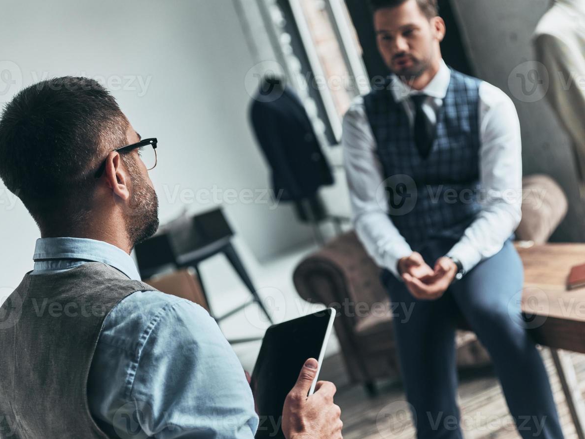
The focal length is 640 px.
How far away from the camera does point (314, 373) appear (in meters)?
0.94

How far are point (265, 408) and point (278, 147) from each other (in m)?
3.30

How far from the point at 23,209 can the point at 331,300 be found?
3682 mm

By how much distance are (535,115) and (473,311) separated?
1.31m

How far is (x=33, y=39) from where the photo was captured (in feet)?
17.7

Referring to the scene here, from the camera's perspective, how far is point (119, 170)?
88 cm

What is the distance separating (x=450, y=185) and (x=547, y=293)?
407 mm

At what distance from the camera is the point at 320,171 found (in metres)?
4.33

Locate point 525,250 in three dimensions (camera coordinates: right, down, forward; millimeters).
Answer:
(810, 109, 2232)

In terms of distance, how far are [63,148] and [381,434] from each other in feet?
6.10

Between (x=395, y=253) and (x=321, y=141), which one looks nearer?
(x=395, y=253)

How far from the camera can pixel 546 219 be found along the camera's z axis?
2.37 metres

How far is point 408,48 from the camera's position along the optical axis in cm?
185

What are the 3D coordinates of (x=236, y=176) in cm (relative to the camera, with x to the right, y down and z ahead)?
(-54, -41, 614)

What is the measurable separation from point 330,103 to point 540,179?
9.47 feet

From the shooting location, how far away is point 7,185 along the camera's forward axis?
87 cm

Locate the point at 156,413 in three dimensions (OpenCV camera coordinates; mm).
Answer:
(-155, 222, 742)

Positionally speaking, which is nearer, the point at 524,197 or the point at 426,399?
the point at 426,399

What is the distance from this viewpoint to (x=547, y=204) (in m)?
2.40

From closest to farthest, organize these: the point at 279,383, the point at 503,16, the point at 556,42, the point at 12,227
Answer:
the point at 279,383 → the point at 556,42 → the point at 503,16 → the point at 12,227

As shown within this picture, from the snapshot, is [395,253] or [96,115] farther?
[395,253]

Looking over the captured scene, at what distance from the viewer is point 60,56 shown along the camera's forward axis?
5.48 m

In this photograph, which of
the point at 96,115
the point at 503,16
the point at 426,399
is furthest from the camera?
the point at 503,16
